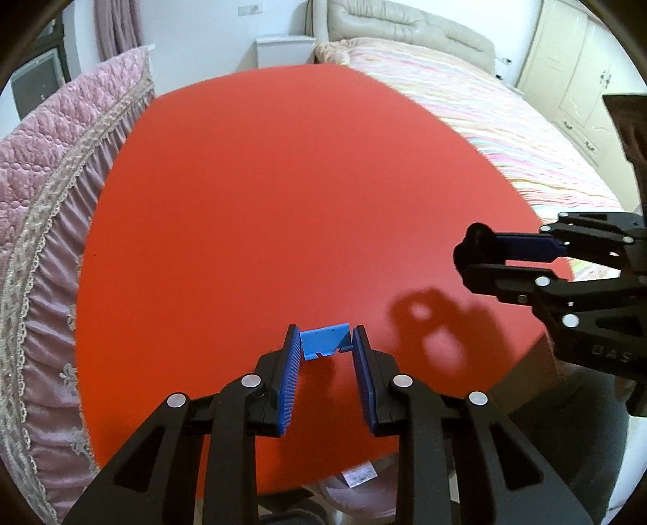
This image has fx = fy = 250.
Question: From this vantage point, how far off is the spot at [379, 185]? Measure in cm. A rough figure will do.
Answer: 22 cm

Question: From this vantage point, how far off is the spot at [238, 340]? Measure in cm. A rough figure will do.
Answer: 14 cm

Question: From this vantage point, how far off is the spot at [311, 71]? Measure in cm. A rough figure will do.
Answer: 44 cm

Question: From this vantage point, how far off is the spot at [378, 97]? Measure in cm. A rough figure will do.
Answer: 36 cm

Question: From this vantage point, how far off is the spot at [439, 353]? Measure in cm. A rough figure will do.
Answer: 14 cm

Question: From this vantage point, how far off is the spot at [263, 348]? Measure in cm. A rough figure will do.
Answer: 14 cm

Question: Estimate how far from the lens the spot at [455, 388] is. Measure in cm. A rough figure will do.
Answer: 13 cm

